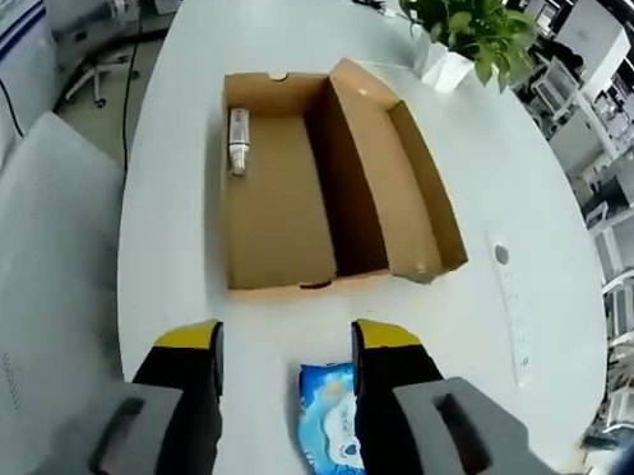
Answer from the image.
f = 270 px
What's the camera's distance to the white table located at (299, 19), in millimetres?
576 mm
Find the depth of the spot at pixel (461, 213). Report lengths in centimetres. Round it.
42 cm
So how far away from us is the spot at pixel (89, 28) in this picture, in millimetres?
852 mm
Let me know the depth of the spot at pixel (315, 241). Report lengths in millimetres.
344 mm
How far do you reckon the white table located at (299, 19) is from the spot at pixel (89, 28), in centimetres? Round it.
163 cm
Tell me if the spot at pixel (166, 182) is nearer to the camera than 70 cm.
yes
